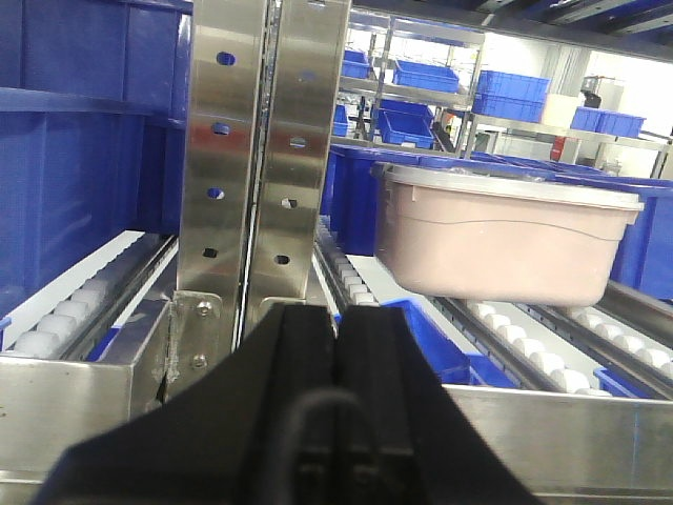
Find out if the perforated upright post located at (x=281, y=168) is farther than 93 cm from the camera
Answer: no
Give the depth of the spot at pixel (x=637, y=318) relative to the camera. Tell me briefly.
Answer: The spot at pixel (x=637, y=318) sits about 72.6 cm away.
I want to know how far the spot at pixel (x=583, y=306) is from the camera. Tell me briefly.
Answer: Its depth is about 67.5 cm.
